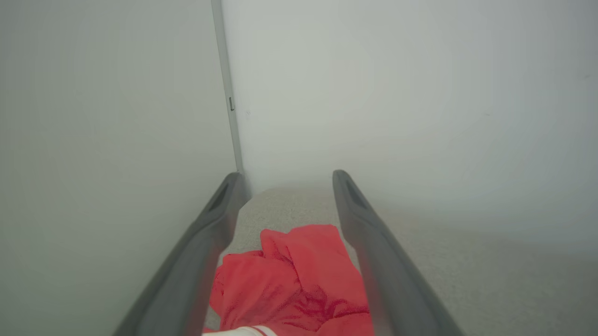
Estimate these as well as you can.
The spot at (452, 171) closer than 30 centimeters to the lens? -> no
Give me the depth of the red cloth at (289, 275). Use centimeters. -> Depth: 26.0 centimeters.
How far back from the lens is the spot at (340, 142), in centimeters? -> About 55.5 centimeters from the camera.
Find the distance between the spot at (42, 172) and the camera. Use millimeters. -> It's about 264 millimeters away.
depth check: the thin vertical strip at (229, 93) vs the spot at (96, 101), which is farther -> It would be the thin vertical strip at (229, 93).
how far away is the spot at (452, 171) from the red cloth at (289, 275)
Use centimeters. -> Roughly 41.8 centimeters.
